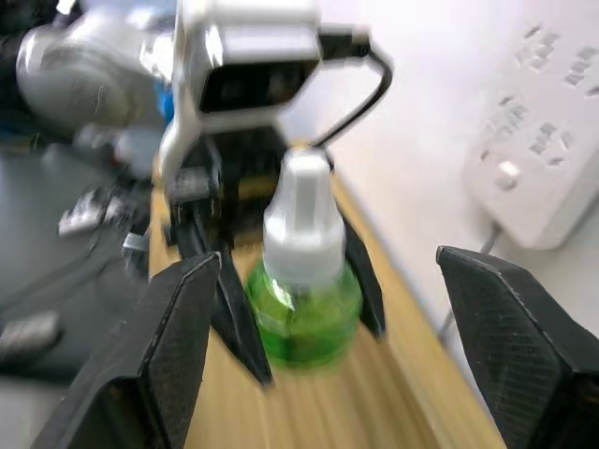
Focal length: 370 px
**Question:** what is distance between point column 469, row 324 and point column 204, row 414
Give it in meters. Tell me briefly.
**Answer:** Around 0.292 m, point to point.

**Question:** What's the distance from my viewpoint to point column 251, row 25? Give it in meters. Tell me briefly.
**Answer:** Point column 251, row 25 sits about 0.120 m away.

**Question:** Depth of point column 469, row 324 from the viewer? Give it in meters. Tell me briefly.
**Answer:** 0.088 m.

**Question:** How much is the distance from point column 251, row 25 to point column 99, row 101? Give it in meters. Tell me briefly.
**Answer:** About 0.174 m apart.

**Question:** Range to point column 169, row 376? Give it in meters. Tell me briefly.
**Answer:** Maybe 0.065 m.

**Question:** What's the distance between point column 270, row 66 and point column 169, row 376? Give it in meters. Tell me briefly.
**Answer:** Approximately 0.102 m.

